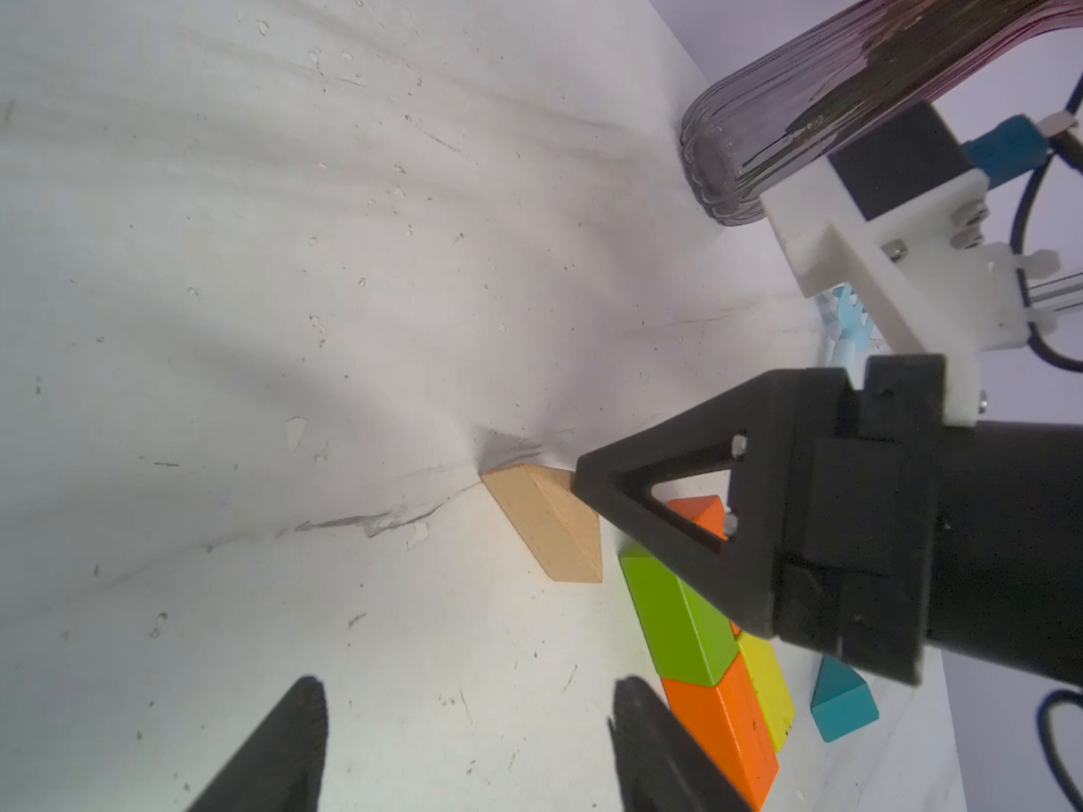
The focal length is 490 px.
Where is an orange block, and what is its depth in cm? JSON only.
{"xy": [722, 717], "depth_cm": 22.6}
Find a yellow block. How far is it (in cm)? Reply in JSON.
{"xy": [775, 699], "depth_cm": 25.4}
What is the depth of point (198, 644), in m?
0.133
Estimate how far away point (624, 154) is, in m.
0.325
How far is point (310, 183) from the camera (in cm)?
18.0
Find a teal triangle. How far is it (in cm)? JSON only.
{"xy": [838, 684], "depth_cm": 34.3}
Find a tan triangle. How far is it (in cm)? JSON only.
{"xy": [553, 520], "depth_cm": 19.5}
